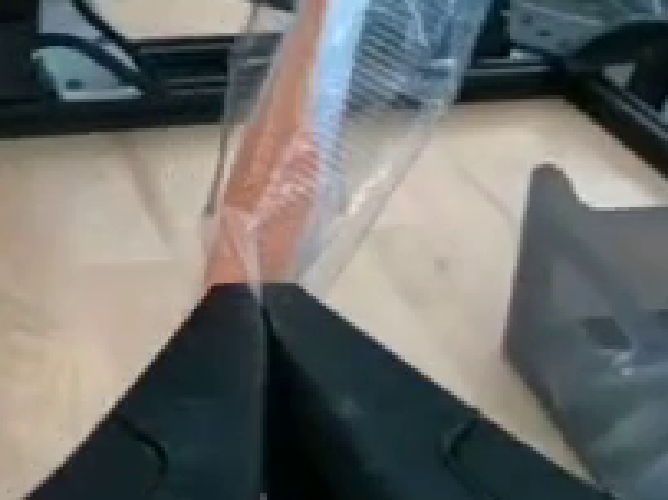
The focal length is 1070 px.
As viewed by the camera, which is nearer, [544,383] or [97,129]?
[544,383]

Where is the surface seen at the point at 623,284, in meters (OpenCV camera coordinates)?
(0.099, 0.011, 0.400)

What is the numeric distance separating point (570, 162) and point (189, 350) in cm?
56.8

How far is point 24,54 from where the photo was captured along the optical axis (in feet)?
1.770

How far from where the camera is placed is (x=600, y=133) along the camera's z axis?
2.203ft

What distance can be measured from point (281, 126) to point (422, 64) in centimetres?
1.7

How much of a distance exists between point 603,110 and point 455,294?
22.2 centimetres

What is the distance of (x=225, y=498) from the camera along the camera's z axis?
6.5cm

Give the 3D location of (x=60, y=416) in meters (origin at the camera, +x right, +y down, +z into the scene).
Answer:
(-0.105, 0.063, 0.401)

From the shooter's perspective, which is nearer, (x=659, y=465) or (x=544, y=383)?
(x=659, y=465)

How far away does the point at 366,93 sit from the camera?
0.374 feet

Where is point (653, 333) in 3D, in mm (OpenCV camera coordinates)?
(105, 27, 389)

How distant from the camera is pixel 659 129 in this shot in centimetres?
65.0

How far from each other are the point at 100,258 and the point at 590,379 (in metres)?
0.213

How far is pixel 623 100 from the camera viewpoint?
67.7cm

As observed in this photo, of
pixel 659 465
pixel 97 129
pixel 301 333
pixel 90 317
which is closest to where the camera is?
pixel 301 333

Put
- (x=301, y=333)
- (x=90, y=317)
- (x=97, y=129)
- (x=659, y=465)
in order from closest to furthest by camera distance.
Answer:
(x=301, y=333), (x=659, y=465), (x=90, y=317), (x=97, y=129)

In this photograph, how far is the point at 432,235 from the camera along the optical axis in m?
0.548

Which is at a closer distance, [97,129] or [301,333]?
[301,333]

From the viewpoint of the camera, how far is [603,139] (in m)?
0.668

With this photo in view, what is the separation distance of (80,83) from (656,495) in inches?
13.46

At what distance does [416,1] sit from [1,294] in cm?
37.0

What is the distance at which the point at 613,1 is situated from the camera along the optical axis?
3.154 m
